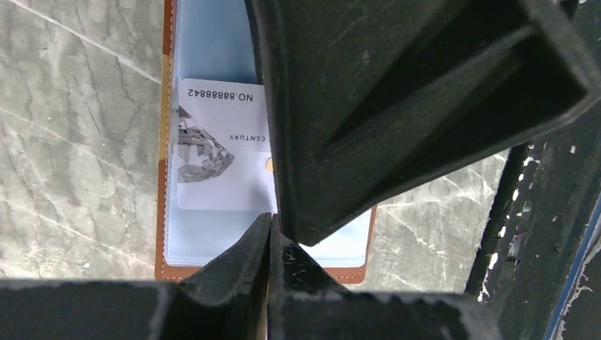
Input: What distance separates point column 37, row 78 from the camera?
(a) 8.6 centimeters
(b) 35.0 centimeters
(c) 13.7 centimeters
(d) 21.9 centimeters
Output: (c) 13.7 centimeters
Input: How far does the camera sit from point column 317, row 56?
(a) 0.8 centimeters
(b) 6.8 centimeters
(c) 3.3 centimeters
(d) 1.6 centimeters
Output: (b) 6.8 centimeters
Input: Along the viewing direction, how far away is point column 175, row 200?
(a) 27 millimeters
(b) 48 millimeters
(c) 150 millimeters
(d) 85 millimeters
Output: (c) 150 millimeters
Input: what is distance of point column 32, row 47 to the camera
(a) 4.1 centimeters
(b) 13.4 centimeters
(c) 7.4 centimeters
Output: (b) 13.4 centimeters
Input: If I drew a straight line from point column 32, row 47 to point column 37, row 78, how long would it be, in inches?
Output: 0.4 inches
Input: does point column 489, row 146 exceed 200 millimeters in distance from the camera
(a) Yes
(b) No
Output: (b) No
